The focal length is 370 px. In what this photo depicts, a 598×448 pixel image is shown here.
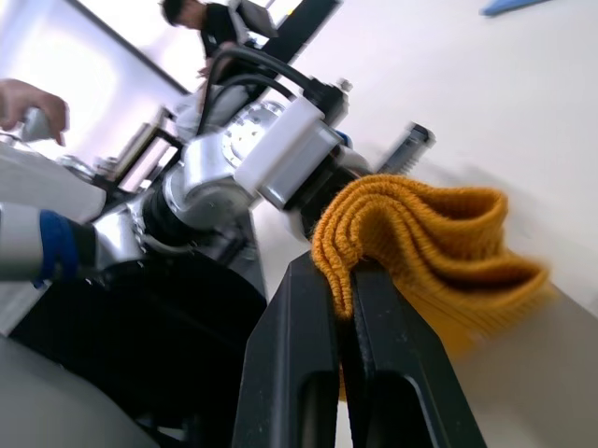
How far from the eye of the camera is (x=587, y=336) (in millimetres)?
133

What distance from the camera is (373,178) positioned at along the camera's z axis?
0.090 meters

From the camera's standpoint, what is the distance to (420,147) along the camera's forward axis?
19.4cm

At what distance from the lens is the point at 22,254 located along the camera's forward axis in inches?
11.01

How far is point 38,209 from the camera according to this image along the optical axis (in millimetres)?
310

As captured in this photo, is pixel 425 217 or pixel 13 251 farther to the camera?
pixel 13 251

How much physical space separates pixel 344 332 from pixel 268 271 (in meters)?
0.259

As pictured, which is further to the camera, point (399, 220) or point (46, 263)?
point (46, 263)

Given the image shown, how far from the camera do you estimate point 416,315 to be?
67mm

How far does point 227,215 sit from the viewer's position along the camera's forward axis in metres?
0.298

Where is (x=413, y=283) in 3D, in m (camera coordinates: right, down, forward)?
(0.029, 0.016, 0.092)

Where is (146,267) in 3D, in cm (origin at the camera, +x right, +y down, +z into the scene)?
(-14.0, 4.2, 33.5)

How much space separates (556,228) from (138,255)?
12.25 inches

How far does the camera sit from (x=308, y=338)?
0.061 meters

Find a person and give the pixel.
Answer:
(201, 23)

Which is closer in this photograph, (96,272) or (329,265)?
(329,265)

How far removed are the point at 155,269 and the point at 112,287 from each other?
4.1 cm

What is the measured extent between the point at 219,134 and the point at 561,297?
0.716 feet
